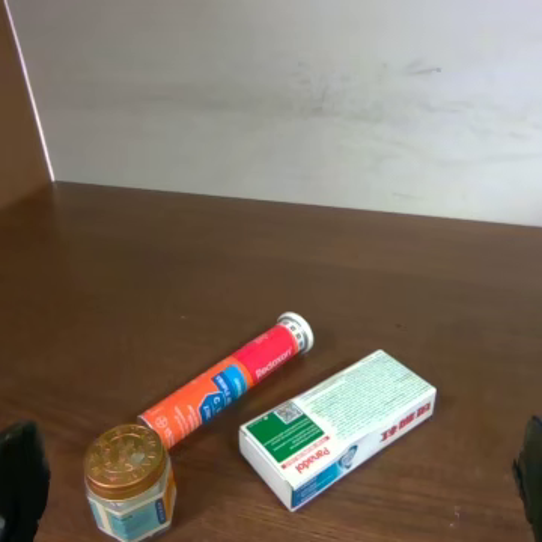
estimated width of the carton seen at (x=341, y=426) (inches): 2.0
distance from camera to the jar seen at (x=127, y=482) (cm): 22.9
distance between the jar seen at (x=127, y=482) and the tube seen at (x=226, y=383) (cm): 10.3
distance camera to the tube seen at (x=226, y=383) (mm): 322
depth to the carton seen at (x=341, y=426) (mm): 285
